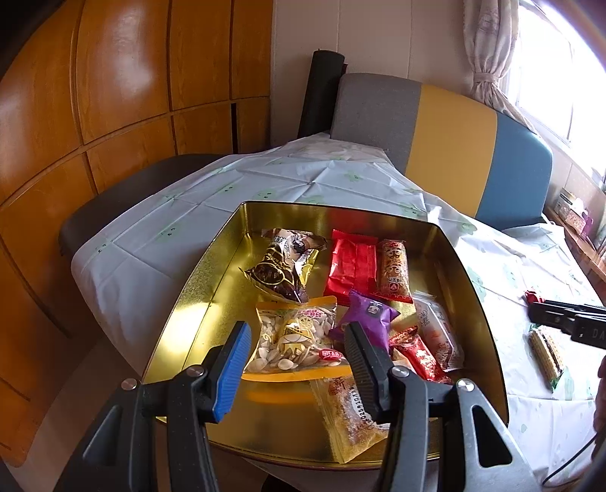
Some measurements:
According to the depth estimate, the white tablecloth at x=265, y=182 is 46.7 centimeters from the camera.
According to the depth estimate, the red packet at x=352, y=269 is 25.6 centimeters from the camera.
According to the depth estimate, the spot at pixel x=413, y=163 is 84.2 centimeters from the camera.
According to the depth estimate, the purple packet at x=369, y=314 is 18.8 centimeters from the camera.
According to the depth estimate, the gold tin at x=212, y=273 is 23.5 centimeters from the camera.
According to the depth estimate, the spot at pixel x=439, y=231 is 26.7 centimeters from the camera.
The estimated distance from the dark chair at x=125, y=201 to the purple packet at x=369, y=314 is 58.6 centimeters.
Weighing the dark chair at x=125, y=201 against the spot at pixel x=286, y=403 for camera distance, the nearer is the spot at pixel x=286, y=403.
